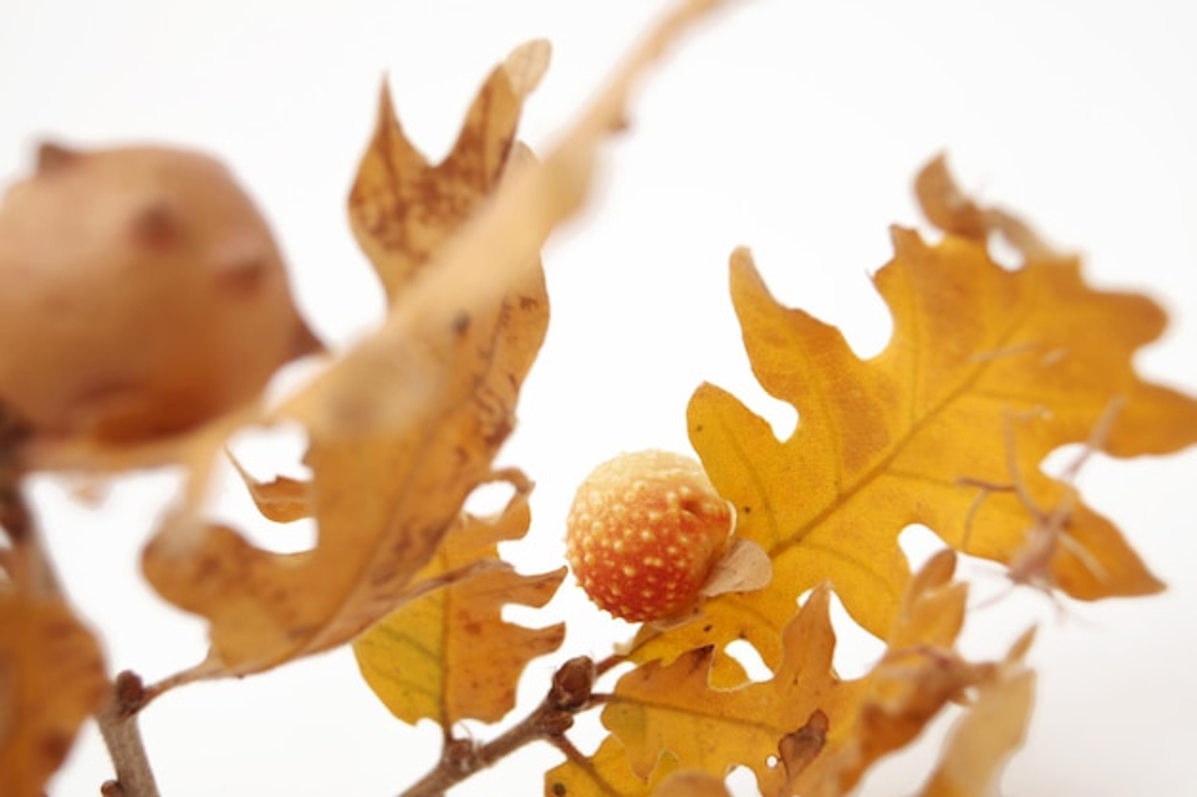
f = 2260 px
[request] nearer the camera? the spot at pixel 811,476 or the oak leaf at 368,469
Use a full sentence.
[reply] Comparing the spot at pixel 811,476 with the oak leaf at 368,469, the nearer to the camera is the oak leaf at 368,469.
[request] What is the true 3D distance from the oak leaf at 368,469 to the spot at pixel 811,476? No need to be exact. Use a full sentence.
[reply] The estimated distance from the spot at pixel 811,476 to the oak leaf at 368,469 is 7 centimeters.
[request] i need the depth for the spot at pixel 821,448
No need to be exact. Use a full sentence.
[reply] The spot at pixel 821,448 lies at roughly 26 centimeters from the camera.
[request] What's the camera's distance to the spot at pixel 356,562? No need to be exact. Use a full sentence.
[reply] By my estimate, the spot at pixel 356,562 is 21 centimeters from the camera.
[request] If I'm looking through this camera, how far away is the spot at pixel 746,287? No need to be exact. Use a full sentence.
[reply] The camera sees the spot at pixel 746,287 at a depth of 25 centimeters.
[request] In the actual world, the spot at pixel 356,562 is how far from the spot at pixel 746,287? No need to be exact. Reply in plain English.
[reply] Straight-line distance, the spot at pixel 356,562 to the spot at pixel 746,287: 6 centimeters.
